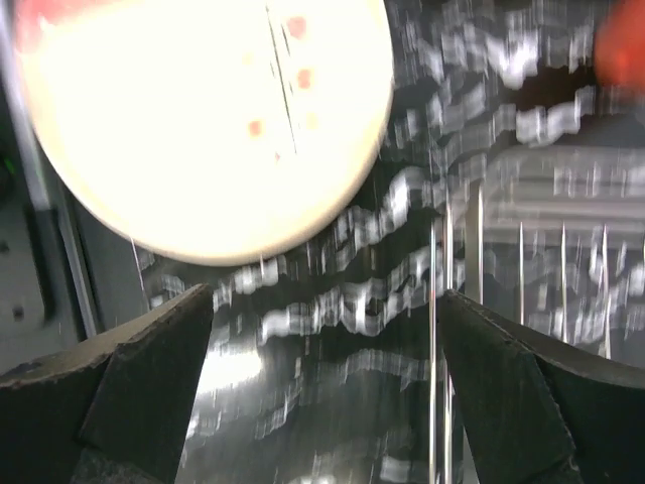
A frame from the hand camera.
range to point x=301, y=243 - 10 inches
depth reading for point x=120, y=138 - 9 inches
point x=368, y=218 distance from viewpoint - 11 inches
